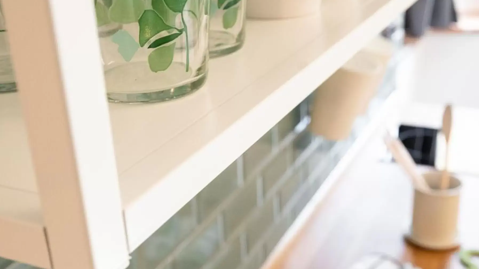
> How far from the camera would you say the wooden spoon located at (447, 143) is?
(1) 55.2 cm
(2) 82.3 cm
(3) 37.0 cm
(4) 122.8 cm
(4) 122.8 cm
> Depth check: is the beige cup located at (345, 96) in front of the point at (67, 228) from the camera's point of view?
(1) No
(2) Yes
(1) No
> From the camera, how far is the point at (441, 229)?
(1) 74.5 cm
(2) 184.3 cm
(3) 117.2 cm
(3) 117.2 cm
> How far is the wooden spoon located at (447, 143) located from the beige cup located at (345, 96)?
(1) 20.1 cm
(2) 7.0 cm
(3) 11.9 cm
(1) 20.1 cm
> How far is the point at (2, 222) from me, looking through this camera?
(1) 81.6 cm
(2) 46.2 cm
(2) 46.2 cm
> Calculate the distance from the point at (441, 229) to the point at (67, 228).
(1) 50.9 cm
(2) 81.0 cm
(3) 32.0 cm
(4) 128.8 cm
(2) 81.0 cm
